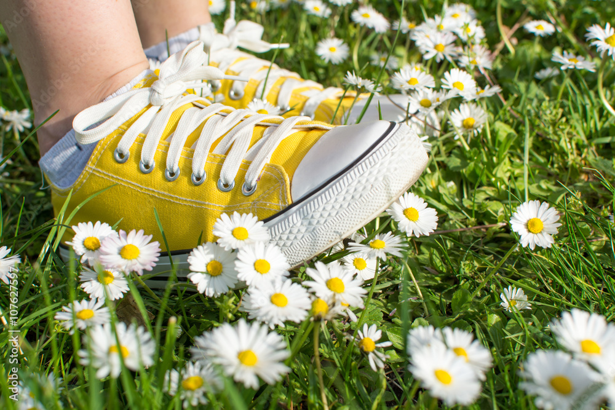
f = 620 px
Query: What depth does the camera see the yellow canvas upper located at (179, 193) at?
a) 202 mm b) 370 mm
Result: b
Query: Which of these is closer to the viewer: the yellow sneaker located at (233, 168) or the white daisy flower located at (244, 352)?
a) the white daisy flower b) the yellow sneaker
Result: a
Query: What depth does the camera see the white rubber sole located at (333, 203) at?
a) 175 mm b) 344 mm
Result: b
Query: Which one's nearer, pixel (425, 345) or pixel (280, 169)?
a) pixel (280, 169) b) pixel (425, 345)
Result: b
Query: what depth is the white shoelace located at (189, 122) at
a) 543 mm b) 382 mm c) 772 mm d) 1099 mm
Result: b
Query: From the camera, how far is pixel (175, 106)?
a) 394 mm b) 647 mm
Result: a
